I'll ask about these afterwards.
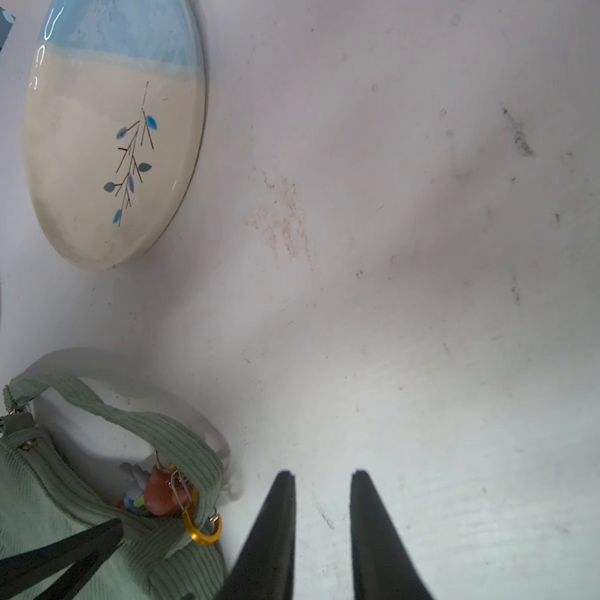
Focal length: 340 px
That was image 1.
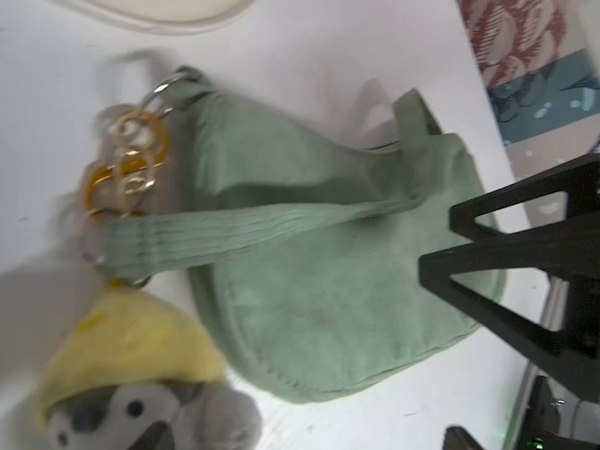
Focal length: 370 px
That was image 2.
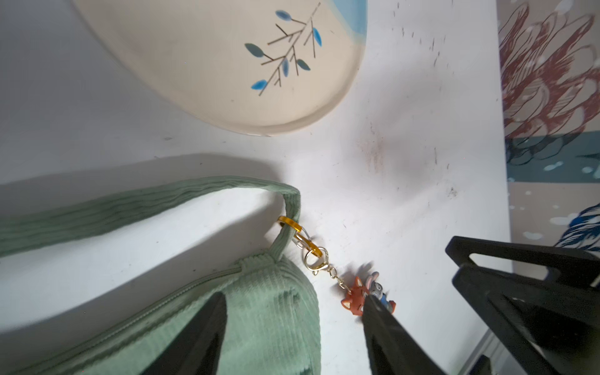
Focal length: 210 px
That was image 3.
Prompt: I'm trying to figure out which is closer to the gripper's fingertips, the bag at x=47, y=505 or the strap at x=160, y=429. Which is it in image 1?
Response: strap

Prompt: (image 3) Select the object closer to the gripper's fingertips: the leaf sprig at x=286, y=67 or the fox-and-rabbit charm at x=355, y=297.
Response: fox-and-rabbit charm

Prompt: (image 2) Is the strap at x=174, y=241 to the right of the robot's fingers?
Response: no

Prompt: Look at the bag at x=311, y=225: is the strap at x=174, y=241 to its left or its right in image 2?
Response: left

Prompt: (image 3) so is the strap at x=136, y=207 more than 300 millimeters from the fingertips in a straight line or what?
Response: no

